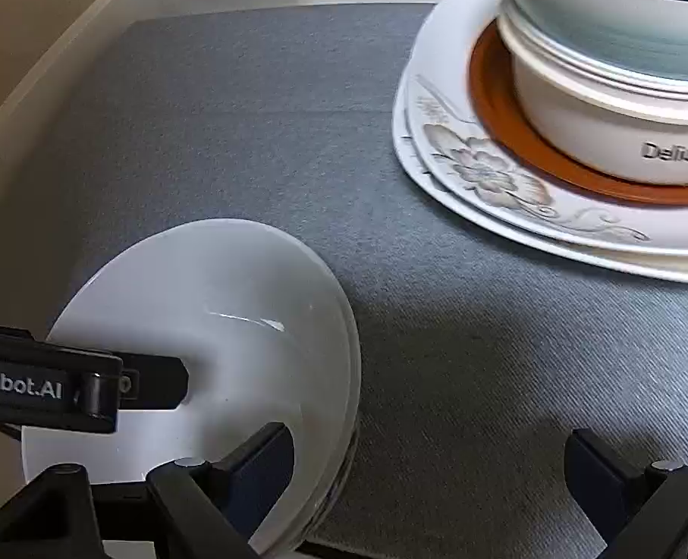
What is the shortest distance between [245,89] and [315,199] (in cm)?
10.4

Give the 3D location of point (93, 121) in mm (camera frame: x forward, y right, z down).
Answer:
(337, -166, -103)

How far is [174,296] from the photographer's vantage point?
190mm

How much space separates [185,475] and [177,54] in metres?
0.32

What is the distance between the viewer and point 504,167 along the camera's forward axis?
205 mm

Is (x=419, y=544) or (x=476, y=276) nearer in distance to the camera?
(x=419, y=544)

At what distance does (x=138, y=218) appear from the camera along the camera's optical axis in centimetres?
28.5

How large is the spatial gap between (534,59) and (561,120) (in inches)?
0.96

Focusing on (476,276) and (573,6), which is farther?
(476,276)

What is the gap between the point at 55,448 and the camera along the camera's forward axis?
6.12 inches

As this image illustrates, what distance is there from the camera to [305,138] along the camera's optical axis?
0.912ft

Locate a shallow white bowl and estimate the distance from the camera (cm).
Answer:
[223,341], 19.1 cm

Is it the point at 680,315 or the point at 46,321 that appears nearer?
the point at 680,315

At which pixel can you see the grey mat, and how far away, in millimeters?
(587, 372), 178 millimeters

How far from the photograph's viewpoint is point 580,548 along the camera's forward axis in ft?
0.49

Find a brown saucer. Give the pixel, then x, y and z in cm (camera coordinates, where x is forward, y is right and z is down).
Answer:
(587, 174), at (19.3, 8.8, -4.0)

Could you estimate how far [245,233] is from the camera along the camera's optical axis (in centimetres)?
17.7

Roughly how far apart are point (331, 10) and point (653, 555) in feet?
1.12

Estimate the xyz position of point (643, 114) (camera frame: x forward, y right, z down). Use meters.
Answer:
(0.156, 0.092, -0.054)

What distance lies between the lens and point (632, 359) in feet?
0.57
